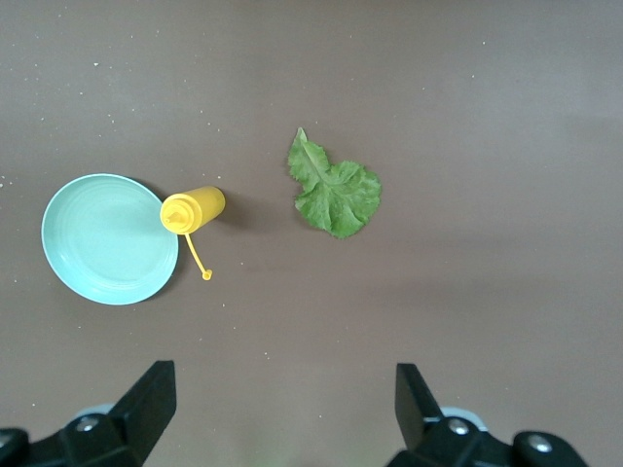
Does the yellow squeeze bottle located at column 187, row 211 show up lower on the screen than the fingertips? no
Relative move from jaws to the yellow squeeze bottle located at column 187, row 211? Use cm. 12.7 left; 5.6 up; 26.3 forward
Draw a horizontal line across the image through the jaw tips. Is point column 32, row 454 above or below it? below
